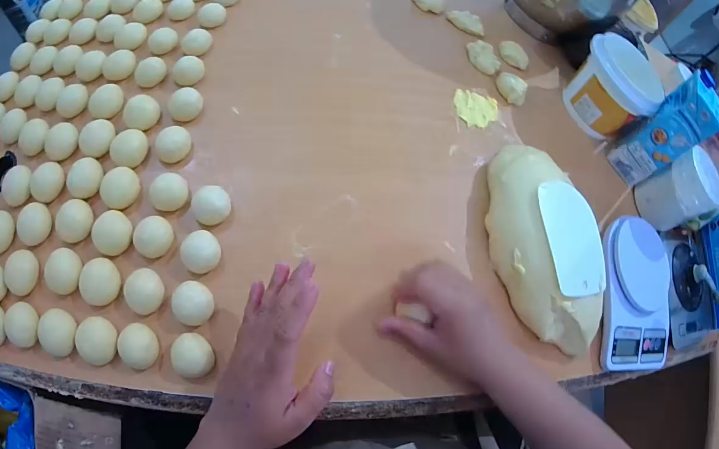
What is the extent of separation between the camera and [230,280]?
328 millimetres

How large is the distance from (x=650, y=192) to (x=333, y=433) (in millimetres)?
542

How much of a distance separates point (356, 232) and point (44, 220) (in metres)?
0.338

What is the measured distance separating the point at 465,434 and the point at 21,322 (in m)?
0.510

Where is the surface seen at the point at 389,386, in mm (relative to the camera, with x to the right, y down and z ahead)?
(28, 145, 318)

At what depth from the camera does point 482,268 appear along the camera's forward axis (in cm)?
37.3

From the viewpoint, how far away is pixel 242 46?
1.404ft

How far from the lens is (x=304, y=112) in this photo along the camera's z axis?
0.402 metres

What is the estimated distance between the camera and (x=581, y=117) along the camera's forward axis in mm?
476

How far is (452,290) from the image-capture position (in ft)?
0.967

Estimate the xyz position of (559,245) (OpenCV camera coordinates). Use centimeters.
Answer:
(19.7, 1.8, 33.5)

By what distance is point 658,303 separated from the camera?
0.380 m

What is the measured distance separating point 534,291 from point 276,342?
248 millimetres

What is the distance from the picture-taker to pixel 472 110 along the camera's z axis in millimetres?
446

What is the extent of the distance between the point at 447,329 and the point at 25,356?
1.375ft

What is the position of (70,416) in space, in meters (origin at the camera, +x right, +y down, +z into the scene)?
(-0.309, 0.200, 0.275)

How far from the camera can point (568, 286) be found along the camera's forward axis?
0.325 metres

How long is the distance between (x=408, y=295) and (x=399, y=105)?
232 mm
